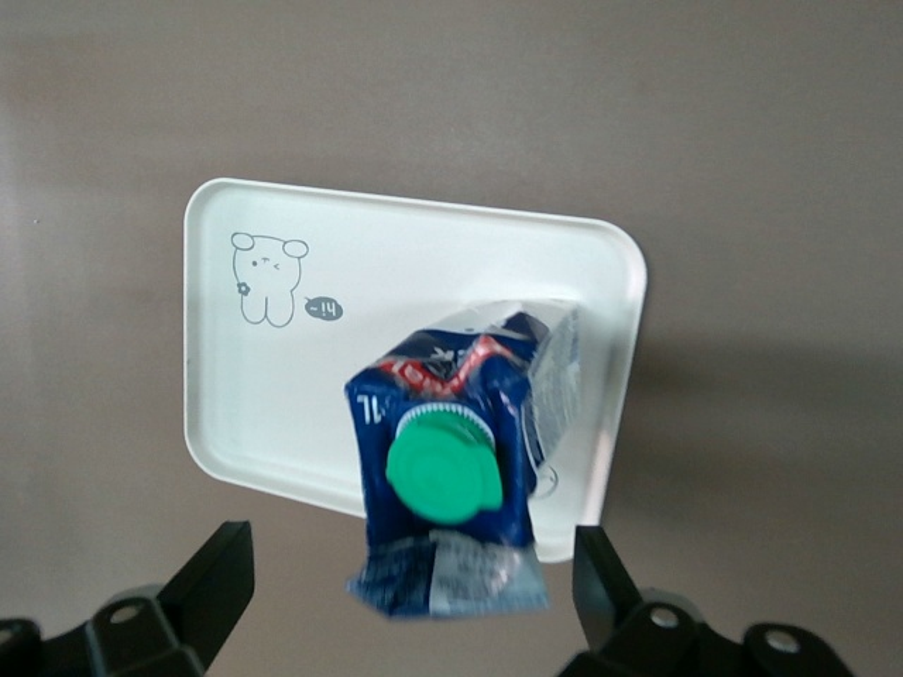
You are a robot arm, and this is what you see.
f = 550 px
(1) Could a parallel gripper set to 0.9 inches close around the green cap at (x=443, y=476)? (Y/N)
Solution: N.
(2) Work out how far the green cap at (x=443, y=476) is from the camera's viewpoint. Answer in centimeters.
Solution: Maybe 15.6 centimeters.
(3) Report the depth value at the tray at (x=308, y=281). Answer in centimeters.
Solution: 37.7 centimeters or so.
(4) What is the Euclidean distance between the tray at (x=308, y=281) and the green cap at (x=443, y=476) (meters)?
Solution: I get 0.254 meters.
